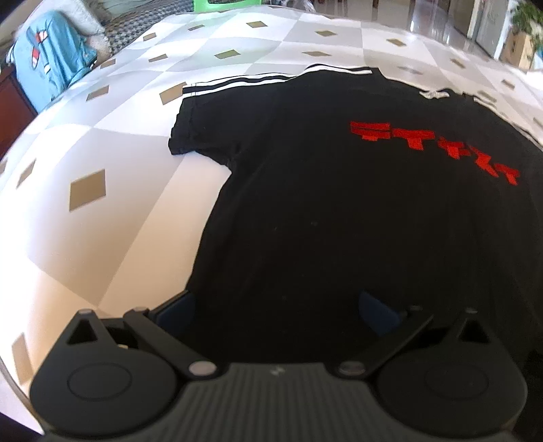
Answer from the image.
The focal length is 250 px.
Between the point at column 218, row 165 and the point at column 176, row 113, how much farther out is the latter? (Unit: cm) About 4.9 cm.
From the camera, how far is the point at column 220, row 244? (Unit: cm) That's 16.7 cm.
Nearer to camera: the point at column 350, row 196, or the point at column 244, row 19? The point at column 350, row 196 is closer to the camera.
